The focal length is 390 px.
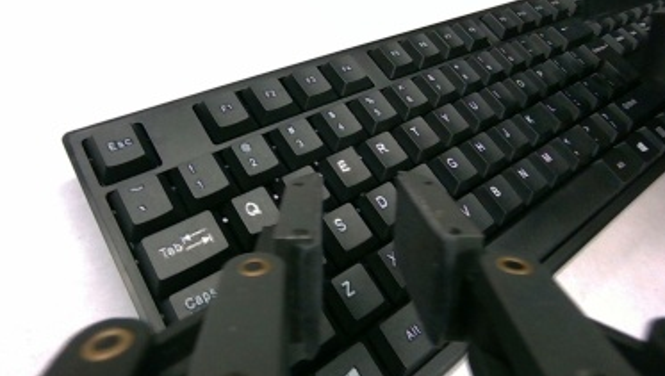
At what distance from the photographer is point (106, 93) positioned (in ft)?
0.517

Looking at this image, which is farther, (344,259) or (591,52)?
(591,52)

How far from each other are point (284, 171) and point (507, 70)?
0.446 feet

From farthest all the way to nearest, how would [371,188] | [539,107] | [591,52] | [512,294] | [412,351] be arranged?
[591,52] → [539,107] → [371,188] → [412,351] → [512,294]

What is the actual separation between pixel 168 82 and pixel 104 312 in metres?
0.098

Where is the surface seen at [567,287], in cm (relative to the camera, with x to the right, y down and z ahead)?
(10.0, 4.2, 16.6)

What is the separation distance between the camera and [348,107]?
162mm

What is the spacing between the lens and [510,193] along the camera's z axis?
15.7 centimetres

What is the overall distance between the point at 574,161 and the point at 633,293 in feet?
0.207

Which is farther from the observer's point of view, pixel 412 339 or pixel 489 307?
pixel 412 339

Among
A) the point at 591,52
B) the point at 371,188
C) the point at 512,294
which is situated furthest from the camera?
the point at 591,52

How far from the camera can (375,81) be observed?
0.173 metres

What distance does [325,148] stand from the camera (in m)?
0.145

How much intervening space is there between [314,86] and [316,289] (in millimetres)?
101

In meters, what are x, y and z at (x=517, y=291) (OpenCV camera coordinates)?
(0.030, 0.017, 0.063)

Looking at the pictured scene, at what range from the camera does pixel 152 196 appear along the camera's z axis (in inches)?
4.69

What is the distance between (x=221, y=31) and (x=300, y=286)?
0.529 feet

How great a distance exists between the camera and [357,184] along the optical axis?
14.0 centimetres

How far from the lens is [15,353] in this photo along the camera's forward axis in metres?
0.108

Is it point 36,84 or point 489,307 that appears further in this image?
point 36,84

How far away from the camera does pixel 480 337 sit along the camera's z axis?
0.070 metres

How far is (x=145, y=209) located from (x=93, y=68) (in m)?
0.086

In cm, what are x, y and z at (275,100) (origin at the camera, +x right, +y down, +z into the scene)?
(-2.2, -3.4, 14.8)
